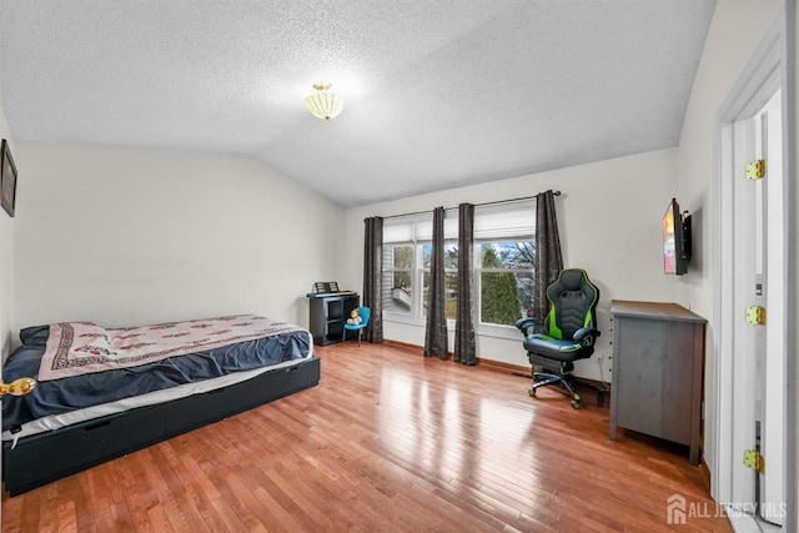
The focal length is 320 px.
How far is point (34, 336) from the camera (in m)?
2.88
